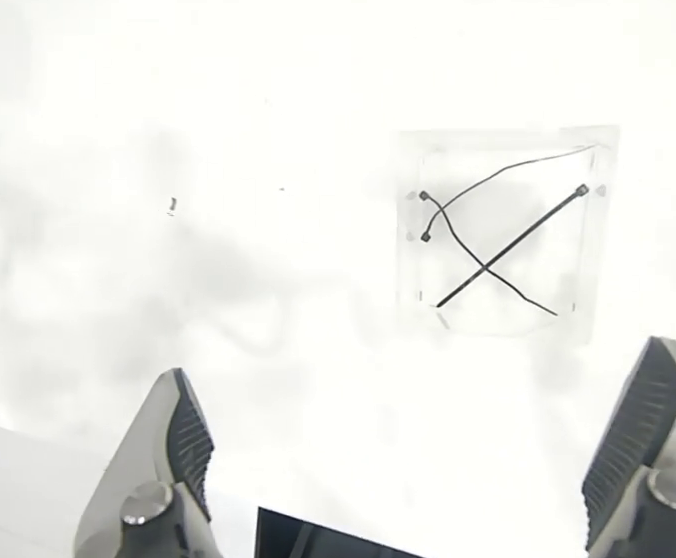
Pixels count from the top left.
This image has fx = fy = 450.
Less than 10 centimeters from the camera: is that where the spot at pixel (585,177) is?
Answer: No
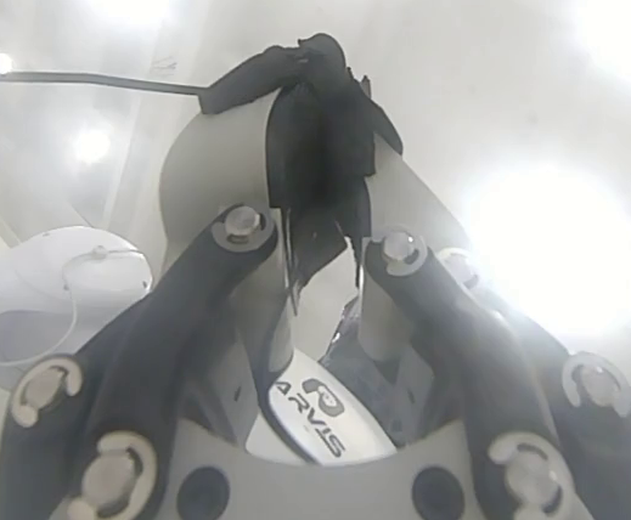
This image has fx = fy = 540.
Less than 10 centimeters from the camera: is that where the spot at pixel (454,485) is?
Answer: Yes
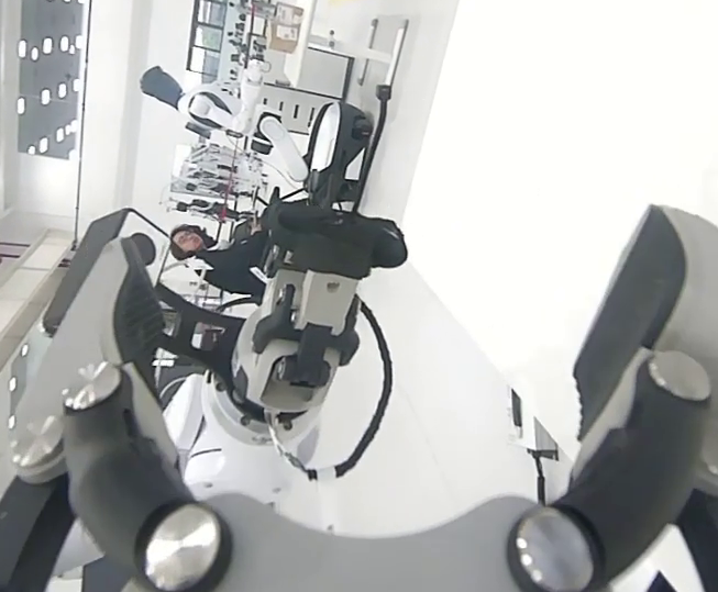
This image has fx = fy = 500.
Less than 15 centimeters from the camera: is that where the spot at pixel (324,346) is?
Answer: No
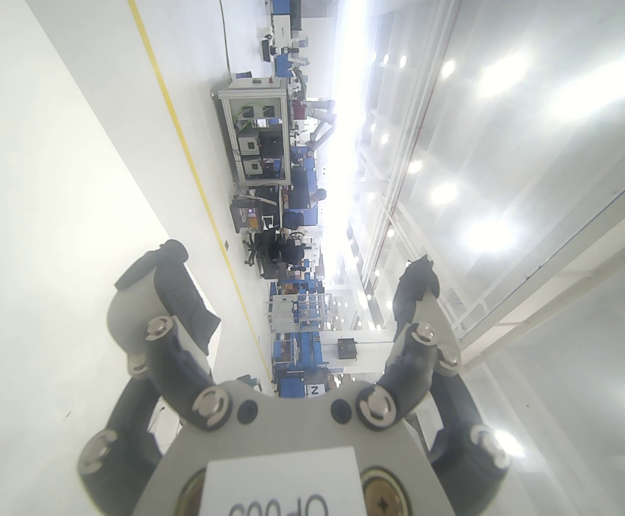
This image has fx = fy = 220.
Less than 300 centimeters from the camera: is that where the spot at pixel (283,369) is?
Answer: No
